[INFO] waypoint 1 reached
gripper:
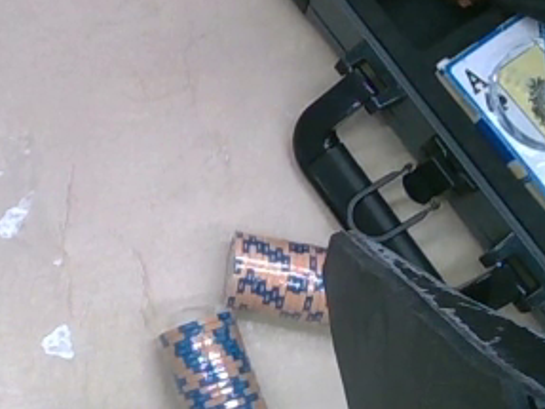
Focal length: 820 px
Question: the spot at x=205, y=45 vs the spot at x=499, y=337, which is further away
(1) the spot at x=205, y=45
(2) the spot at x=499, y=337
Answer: 1

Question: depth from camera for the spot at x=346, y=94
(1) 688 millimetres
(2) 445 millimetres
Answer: 2

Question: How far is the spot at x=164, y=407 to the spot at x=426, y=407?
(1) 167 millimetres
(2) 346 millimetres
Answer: 2

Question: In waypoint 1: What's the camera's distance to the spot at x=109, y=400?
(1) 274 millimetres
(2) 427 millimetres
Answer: 2

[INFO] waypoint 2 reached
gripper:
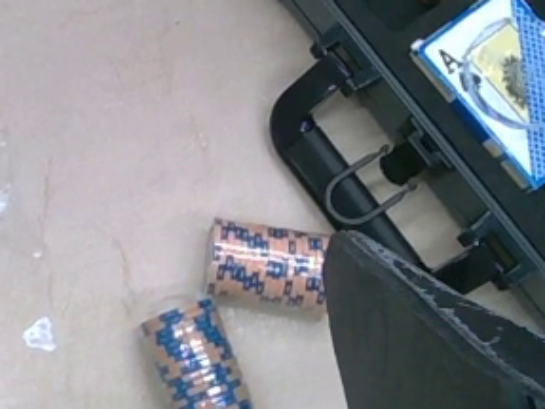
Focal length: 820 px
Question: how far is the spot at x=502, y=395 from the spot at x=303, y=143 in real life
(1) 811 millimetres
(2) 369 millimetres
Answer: 2

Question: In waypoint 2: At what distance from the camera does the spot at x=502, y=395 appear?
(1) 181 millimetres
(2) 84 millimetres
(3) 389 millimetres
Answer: 2

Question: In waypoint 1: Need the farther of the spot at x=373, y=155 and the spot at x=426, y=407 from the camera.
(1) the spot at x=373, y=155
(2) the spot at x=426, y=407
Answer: 1

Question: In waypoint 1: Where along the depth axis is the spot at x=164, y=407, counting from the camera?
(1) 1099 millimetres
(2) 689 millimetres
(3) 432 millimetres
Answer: 3

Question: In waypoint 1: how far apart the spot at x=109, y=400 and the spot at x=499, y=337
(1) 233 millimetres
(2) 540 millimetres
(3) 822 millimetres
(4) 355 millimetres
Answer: 4

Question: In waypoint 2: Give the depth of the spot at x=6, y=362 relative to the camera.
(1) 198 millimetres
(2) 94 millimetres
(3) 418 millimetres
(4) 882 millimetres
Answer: 3

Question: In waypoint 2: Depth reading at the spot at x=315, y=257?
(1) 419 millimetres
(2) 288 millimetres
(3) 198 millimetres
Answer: 1

